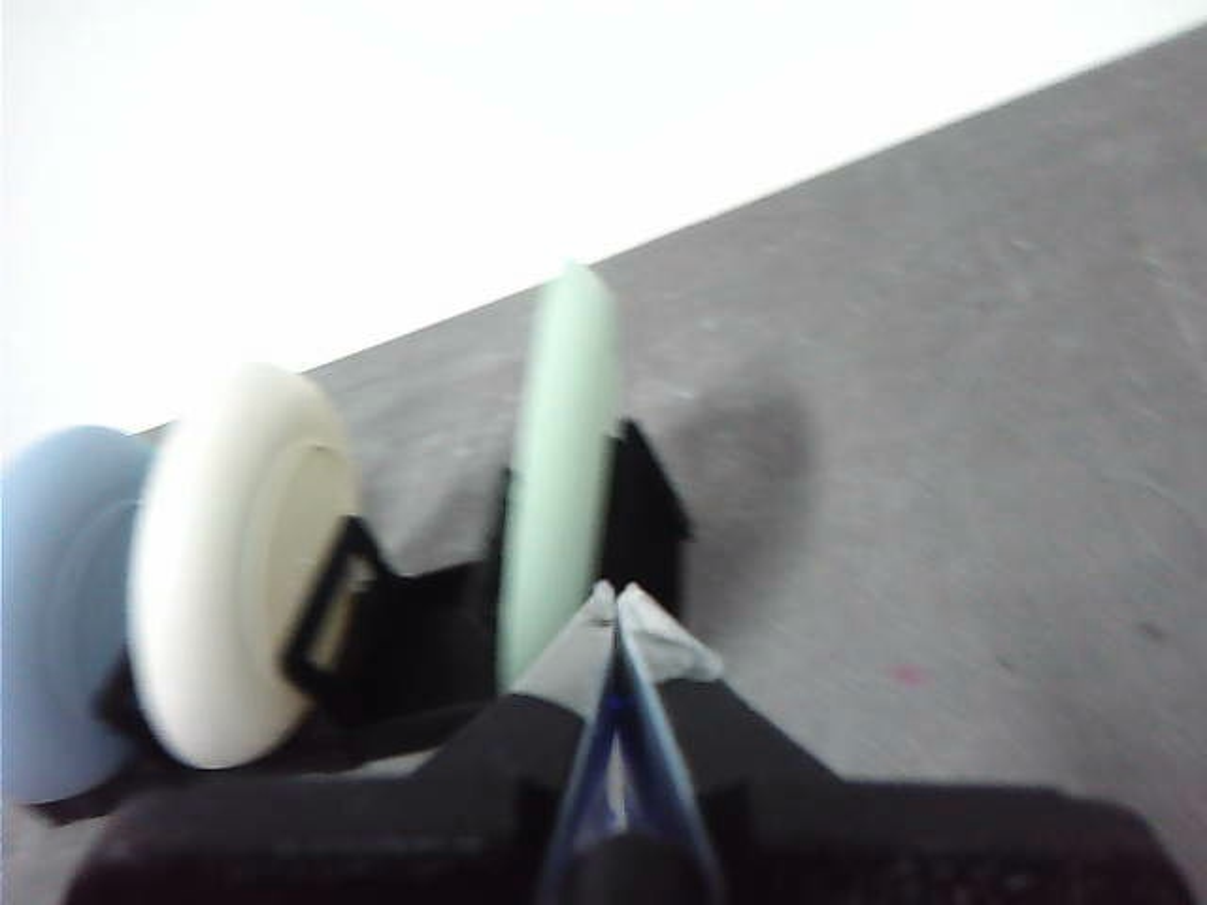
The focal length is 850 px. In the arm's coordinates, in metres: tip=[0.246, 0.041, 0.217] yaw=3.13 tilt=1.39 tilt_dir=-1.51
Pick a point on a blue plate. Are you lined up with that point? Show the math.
Blue plate: pixel (72, 489)
Going straight down, the gripper lands: below the image
Gap right in the image ≈ -0.315 m
Gap up in the image ≈ 0.257 m
Image right, in the arm's axes = (cos(yaw), sin(yaw)) = (cos(3.13), sin(3.13)) = (-1.000, 0.012)
Image up, in the arm's axes = (-sin(yaw), cos(yaw)) = (-0.012, -1.000)
Move = gap right × image right + gap up × image up = -0.315 × (-1.000, 0.012) + 0.257 × (-0.012, -1.000) = (0.312, -0.261) m
New position = tip + move = (0.246, 0.041) + (0.312, -0.261) = (0.558, -0.220) m
Length of the move = √(0.312² + (-0.261)²) = 0.407 m
Lined up (within 0.02 m)? 0.407 ≥ 0.02, so no
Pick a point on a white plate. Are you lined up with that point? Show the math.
White plate: pixel (249, 500)
Going straight down, the gripper lands: below the image
Gap right in the image ≈ -0.189 m
Gap up in the image ≈ 0.196 m
Image right, in the arm's axes = (cos(yaw), sin(yaw)) = (cos(3.13), sin(3.13)) = (-1.000, 0.012)
Image up, in the arm's axes = (-sin(yaw), cos(yaw)) = (-0.012, -1.000)
Move = gap right × image right + gap up × image up = -0.189 × (-1.000, 0.012) + 0.196 × (-0.012, -1.000) = (0.187, -0.198) m
New position = tip + move = (0.246, 0.041) + (0.187, -0.198) = (0.433, -0.157) m
Length of the move = √(0.187² + (-0.198)²) = 0.272 m
Lined up (within 0.02 m)? 0.272 ≥ 0.02, so no
